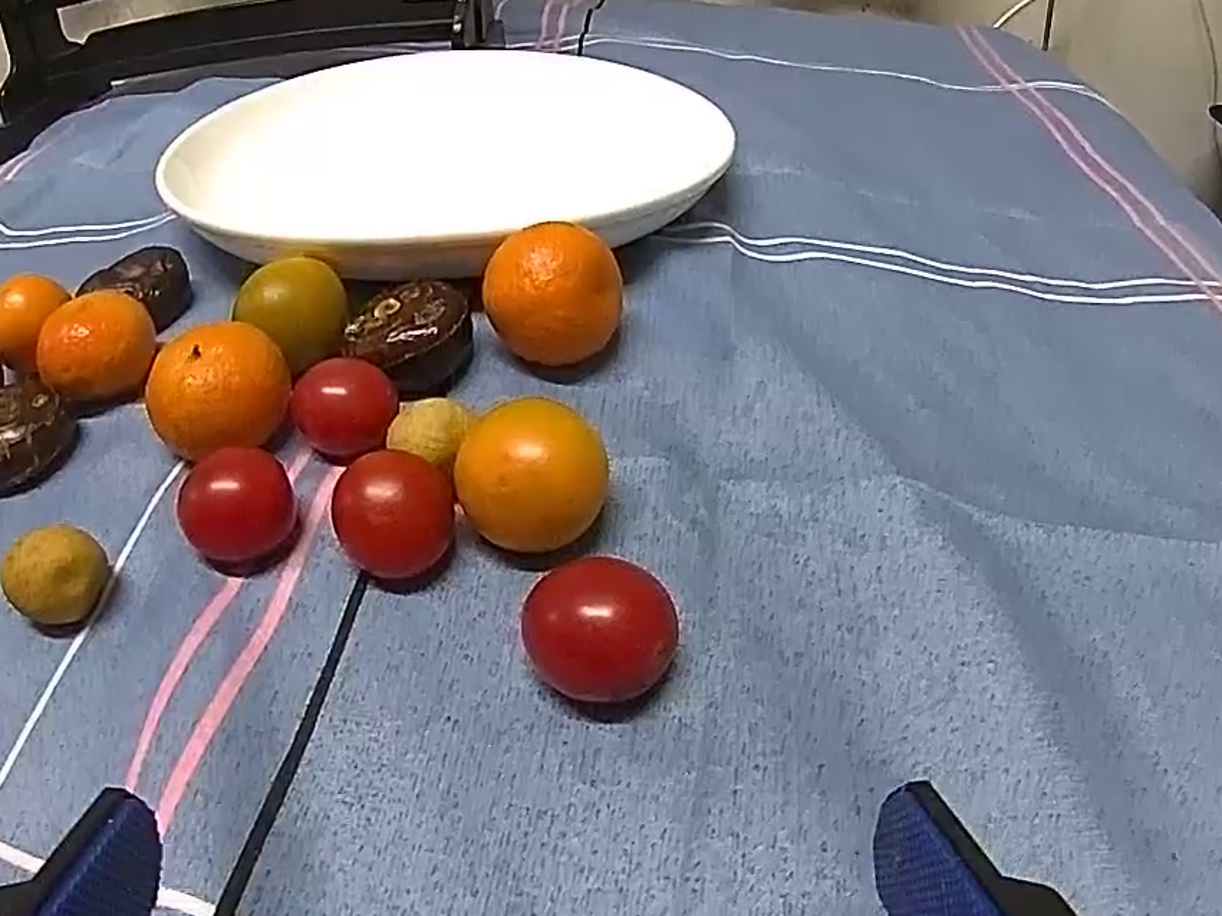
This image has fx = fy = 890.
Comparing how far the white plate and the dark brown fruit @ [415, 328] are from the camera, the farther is the white plate.
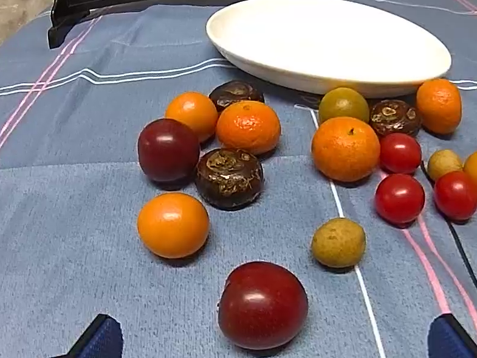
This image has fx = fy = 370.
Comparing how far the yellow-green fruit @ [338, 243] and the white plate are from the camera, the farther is the white plate.
